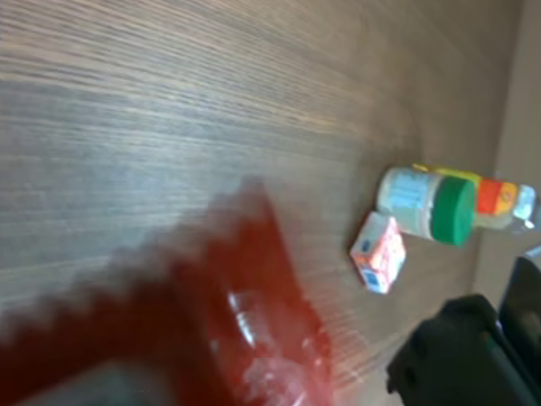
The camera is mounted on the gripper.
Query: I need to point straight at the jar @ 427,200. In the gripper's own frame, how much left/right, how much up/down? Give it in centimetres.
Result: right by 11.1, down by 16.7
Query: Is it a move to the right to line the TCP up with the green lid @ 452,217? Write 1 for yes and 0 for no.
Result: 1
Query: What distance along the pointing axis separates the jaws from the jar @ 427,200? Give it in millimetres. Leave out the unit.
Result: 343
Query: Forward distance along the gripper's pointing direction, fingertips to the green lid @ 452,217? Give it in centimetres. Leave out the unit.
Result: 32.8
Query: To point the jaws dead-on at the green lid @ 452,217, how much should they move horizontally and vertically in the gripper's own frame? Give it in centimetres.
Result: right by 13.2, down by 17.6
